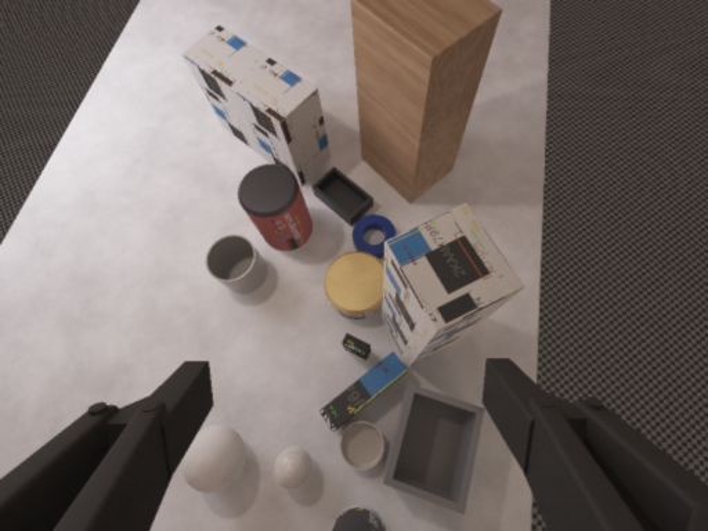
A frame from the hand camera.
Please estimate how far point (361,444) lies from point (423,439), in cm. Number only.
7.2
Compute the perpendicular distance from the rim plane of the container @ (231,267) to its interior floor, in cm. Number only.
5.3
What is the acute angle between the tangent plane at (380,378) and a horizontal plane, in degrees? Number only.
1
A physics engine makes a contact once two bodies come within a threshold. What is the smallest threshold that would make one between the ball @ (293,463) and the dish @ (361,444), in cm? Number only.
3.3
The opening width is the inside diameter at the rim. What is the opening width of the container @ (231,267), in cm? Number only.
6.0
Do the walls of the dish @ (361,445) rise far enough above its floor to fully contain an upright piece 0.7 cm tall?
Yes.
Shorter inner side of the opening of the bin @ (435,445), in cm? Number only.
6.6
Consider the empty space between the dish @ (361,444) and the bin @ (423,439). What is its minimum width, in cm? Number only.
0.7
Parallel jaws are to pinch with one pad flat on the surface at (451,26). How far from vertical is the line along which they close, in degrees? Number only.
0
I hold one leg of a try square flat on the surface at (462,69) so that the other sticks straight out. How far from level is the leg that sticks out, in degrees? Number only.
0
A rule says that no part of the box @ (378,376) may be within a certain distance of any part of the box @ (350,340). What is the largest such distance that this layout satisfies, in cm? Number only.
1.4
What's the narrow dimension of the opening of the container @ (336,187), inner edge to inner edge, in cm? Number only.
3.7
